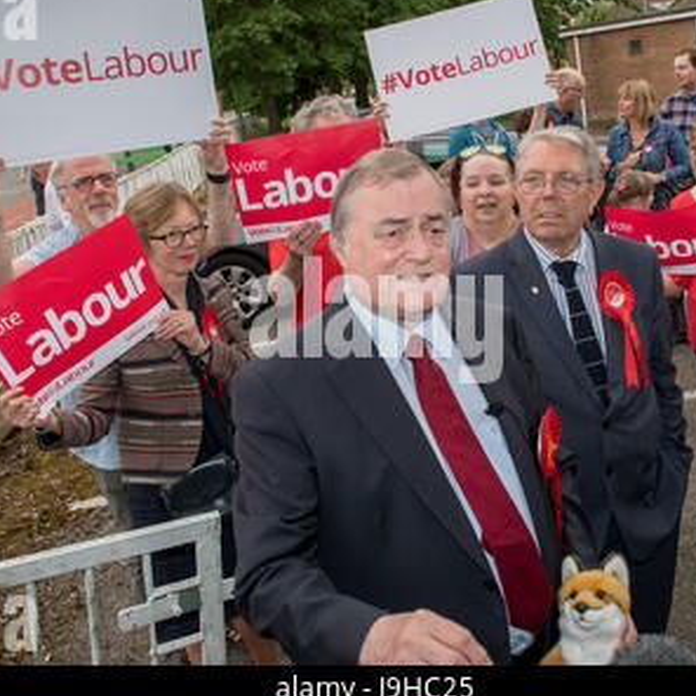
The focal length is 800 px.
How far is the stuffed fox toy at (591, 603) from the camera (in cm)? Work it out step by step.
Edge pixels: (612, 554), (589, 665)
Actual size ≈ 21.4 cm
Size in pixels = √((612 − 589)² + (665 − 554)²) = 113 px
Depth = focal length × actual size / size in pixels = 800 × 21.4 / 113 = 151.5 cm
